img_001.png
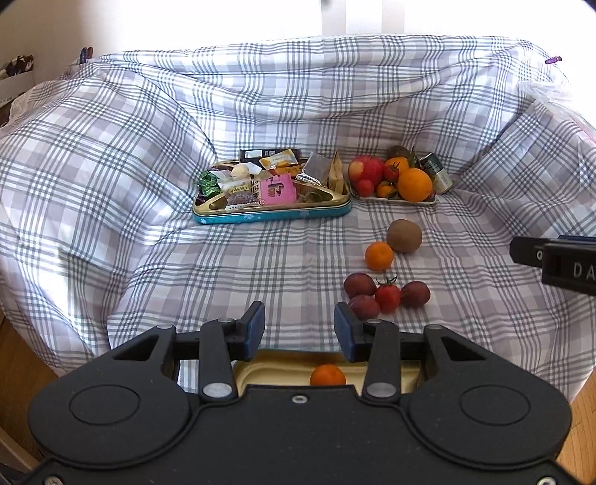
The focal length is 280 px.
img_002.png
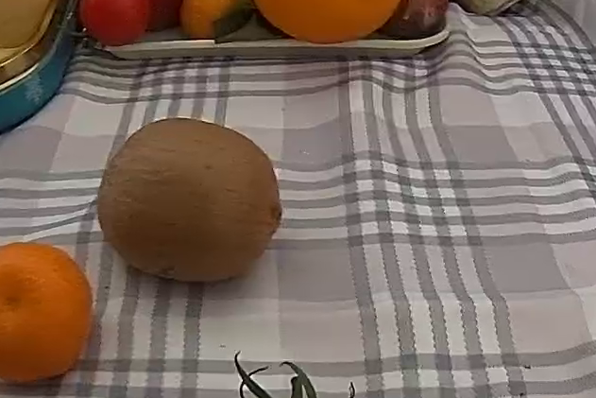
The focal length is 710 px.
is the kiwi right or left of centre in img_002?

Left.

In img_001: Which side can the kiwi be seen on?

Right.

